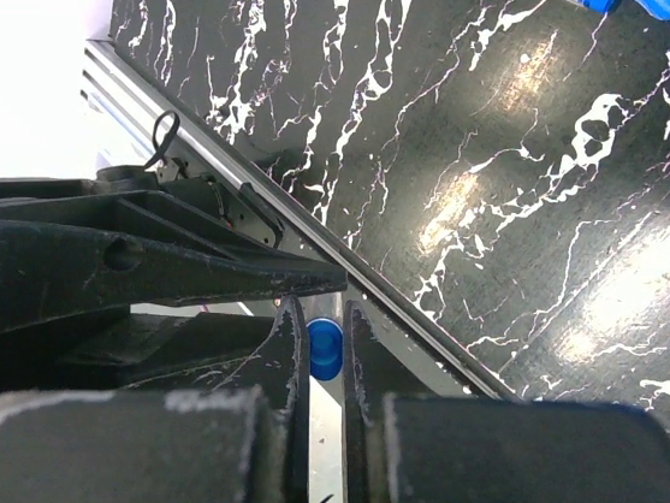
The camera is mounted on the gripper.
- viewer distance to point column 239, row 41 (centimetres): 44.1
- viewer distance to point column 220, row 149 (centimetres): 49.3
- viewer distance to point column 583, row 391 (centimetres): 31.8
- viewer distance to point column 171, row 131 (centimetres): 46.5
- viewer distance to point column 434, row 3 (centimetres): 31.8
